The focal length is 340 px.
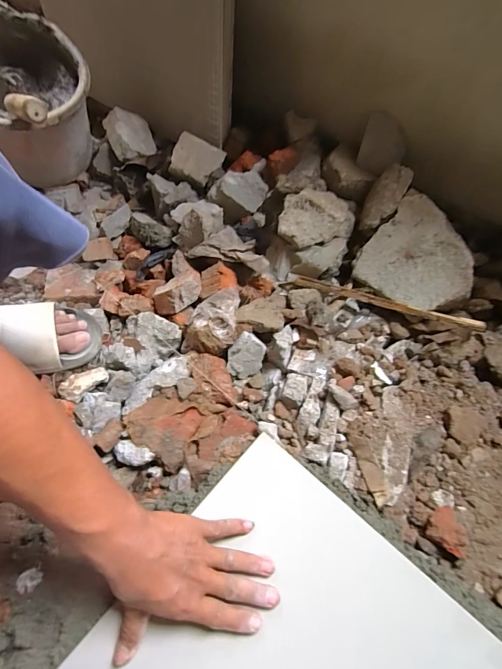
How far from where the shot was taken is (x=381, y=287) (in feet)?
1.745

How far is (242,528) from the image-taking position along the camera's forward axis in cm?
35.6

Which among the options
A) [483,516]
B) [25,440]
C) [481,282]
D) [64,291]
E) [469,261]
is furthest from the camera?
[64,291]

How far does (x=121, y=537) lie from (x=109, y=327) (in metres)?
0.369

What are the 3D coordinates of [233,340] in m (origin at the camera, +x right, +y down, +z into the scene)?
(-0.026, 0.009, 0.496)

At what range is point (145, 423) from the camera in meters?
0.458

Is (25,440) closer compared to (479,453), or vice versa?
(25,440)

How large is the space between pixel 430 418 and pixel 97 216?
26.68 inches

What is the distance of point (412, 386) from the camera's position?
0.459m

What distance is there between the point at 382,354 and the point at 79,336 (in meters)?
0.460

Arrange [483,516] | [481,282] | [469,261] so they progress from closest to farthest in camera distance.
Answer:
[483,516], [469,261], [481,282]

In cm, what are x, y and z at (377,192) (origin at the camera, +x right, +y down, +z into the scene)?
(20.6, -23.0, 55.4)

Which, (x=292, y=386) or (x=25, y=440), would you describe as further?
(x=292, y=386)

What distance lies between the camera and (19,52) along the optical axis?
2.170 ft

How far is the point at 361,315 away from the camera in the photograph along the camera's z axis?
1.793ft

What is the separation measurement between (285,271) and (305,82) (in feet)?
1.344

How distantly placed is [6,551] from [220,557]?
26.3 cm

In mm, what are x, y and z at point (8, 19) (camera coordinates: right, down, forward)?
(-436, -567, 614)

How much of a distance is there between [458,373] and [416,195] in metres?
0.277

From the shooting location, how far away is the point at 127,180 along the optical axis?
27.09 inches

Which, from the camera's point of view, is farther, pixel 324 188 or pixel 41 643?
pixel 324 188

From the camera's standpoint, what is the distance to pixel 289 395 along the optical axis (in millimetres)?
469

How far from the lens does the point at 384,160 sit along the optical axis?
596 mm
